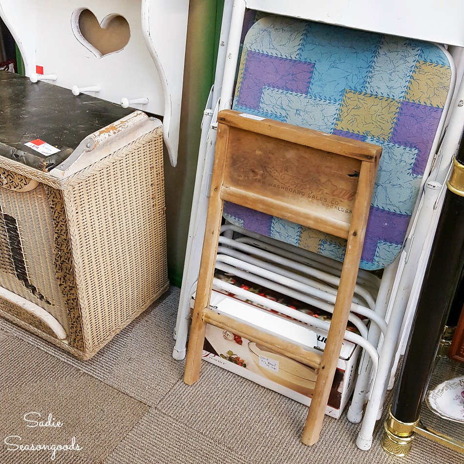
The camera sees the woven wicker side panel near (118, 237) at a depth of 5 ft.
Of point (113, 50) and point (77, 155), the one sitting further away is point (113, 50).
The camera is separated from the cardboard box near (276, 363) by 5 ft.
The distance from the camera to point (263, 50) is 5 ft.
